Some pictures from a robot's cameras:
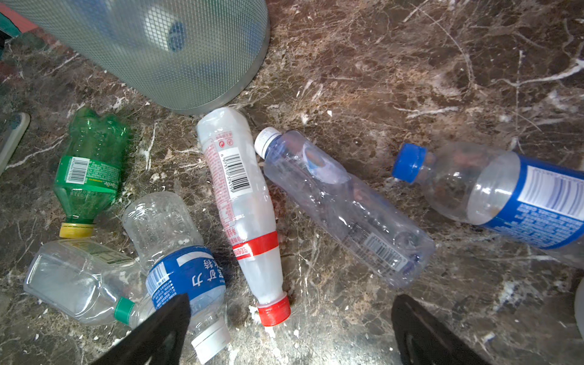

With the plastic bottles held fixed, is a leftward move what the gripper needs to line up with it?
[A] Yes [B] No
B
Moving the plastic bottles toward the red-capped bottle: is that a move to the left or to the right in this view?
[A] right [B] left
B
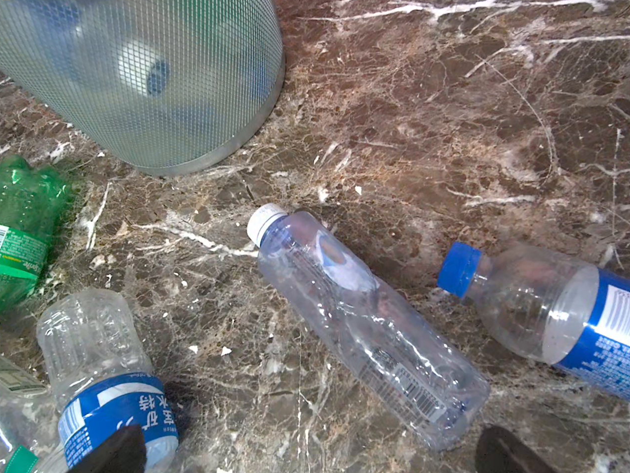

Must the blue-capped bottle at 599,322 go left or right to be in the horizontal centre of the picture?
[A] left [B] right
A
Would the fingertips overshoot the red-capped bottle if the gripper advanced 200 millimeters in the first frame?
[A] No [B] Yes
B
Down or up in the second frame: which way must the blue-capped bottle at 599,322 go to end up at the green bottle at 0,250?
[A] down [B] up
B
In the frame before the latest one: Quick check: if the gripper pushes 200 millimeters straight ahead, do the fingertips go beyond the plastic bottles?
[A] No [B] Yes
B
